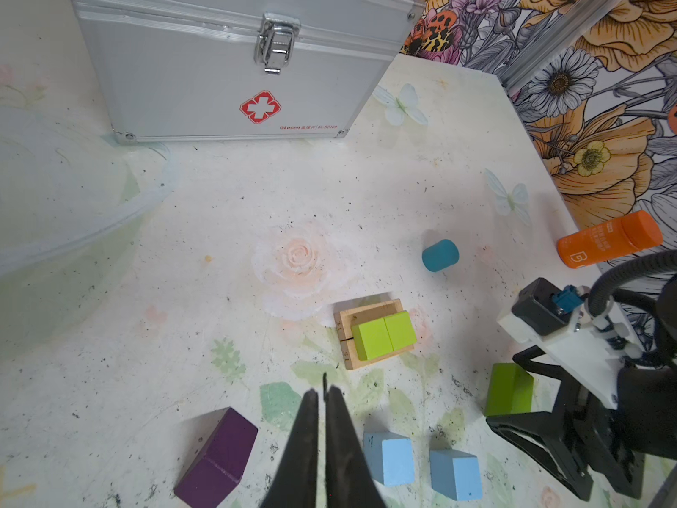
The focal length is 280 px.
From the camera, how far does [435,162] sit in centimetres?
44.4

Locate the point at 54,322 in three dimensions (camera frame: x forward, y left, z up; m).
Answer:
(0.194, 0.202, -0.045)

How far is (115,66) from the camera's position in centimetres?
18.8

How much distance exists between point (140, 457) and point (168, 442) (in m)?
0.02

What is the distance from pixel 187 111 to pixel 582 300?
35.6 cm

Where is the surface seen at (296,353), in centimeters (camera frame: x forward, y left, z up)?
(26.1, 3.9, -8.4)

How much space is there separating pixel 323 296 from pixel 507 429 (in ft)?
0.69

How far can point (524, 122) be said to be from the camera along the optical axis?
698 millimetres

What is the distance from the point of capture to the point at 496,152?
53.2 centimetres

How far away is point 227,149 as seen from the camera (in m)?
0.30

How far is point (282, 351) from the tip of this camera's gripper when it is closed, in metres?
0.17

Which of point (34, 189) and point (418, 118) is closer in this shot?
point (34, 189)

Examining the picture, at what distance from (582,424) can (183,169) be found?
1.275 ft

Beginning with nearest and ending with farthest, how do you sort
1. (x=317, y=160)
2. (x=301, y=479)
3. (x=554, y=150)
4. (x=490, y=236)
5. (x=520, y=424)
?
(x=301, y=479) → (x=520, y=424) → (x=317, y=160) → (x=490, y=236) → (x=554, y=150)

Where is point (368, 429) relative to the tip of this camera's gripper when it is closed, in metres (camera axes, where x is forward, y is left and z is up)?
(0.173, -0.032, -0.102)

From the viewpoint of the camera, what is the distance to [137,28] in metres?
0.17

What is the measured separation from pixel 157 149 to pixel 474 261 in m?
0.40

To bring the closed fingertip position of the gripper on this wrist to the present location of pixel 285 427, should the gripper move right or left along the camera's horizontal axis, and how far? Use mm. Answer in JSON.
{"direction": "left", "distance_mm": 39}

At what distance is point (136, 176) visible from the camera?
0.25 meters

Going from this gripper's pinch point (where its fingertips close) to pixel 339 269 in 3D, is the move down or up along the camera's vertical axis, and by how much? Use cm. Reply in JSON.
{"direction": "up", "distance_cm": 3.3}

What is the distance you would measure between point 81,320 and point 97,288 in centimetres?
2.4

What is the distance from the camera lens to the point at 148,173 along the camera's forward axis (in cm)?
25.3

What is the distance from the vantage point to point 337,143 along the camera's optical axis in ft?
1.21

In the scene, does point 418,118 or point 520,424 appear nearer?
point 520,424

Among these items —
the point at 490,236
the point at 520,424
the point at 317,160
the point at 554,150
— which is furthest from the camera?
the point at 554,150

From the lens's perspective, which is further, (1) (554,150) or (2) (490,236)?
(1) (554,150)

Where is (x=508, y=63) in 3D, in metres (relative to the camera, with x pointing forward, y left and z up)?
(0.660, -0.388, 0.407)
